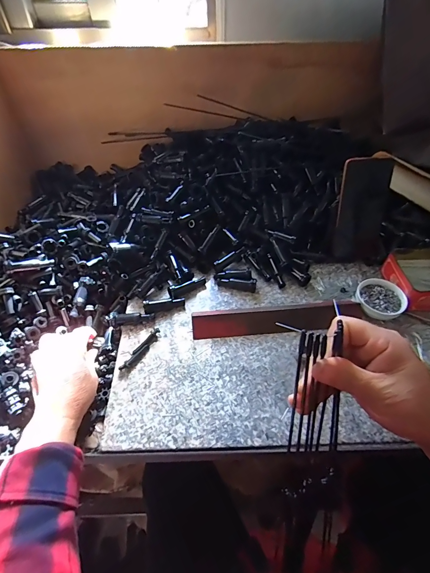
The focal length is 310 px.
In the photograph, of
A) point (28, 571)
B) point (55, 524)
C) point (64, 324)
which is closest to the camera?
point (28, 571)

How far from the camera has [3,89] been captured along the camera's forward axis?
0.591 meters

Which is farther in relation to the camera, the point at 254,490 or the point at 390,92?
the point at 254,490

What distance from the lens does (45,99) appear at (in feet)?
2.035

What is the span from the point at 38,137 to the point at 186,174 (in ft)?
1.162

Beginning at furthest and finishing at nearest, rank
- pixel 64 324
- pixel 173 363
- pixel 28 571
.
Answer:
pixel 64 324 > pixel 173 363 > pixel 28 571

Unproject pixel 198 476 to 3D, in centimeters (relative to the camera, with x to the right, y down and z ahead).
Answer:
(-2.6, 29.3, 47.1)

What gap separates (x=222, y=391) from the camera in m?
0.412

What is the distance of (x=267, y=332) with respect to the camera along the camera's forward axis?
474 millimetres

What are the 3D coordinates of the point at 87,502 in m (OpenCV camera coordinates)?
(-0.378, 0.640, 0.907)

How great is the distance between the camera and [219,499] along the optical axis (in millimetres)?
461

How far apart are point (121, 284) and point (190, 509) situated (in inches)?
13.97

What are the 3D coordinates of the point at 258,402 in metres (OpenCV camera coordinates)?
(0.057, 0.153, 0.402)

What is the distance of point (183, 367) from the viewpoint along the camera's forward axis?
1.429 ft

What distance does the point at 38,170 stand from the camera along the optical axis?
2.282 ft

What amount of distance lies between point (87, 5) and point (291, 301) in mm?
739

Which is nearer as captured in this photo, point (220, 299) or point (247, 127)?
point (220, 299)

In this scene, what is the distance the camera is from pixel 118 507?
943 mm

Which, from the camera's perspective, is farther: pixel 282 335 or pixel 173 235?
pixel 173 235

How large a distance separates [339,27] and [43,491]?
89.9 cm

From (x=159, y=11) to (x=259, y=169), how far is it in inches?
18.67

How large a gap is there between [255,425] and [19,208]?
2.046 feet

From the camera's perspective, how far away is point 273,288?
53.5 centimetres
